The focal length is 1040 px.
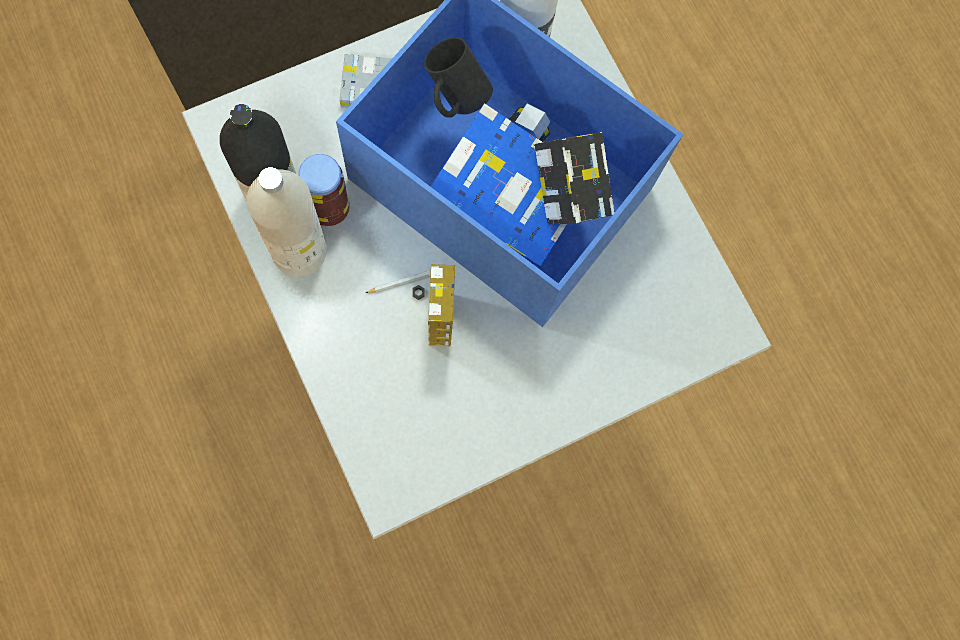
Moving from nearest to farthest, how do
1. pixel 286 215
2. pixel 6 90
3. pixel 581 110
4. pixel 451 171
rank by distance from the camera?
pixel 286 215 → pixel 451 171 → pixel 581 110 → pixel 6 90

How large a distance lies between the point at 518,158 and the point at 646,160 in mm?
224

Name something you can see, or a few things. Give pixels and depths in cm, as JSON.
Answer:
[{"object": "pencil", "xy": [400, 281], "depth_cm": 164.5}]

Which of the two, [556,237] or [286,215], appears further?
[556,237]

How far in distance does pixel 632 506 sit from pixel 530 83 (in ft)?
3.957

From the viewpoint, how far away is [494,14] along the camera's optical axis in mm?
1563

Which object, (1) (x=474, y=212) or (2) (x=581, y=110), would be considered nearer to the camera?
(1) (x=474, y=212)

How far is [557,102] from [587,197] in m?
0.261

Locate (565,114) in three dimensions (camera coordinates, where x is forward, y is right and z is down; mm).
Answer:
(1680, 138, -333)

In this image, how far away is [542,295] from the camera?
1.505 m

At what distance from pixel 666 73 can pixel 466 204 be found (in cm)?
143.8

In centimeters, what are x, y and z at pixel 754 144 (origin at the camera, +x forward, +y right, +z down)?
(273.9, 72.5, -46.3)

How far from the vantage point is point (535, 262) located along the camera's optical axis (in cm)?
153.9

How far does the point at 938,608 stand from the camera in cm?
247.6

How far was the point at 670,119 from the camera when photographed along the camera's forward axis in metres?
2.745

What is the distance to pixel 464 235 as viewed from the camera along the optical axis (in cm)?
151.8

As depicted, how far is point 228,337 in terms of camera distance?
8.365 feet

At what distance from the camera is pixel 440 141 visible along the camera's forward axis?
1711mm
